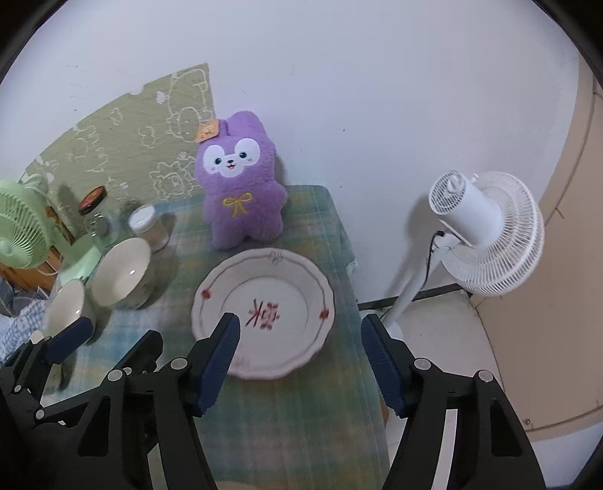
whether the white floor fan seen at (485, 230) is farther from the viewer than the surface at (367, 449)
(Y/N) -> Y.
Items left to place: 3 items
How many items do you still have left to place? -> I have 3 items left to place.
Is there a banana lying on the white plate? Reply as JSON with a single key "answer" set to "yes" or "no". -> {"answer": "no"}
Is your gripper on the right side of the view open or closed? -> The gripper is open.
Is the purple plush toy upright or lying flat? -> Upright, against the wall
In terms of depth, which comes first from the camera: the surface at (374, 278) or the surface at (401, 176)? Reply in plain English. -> The surface at (401, 176) is closer.
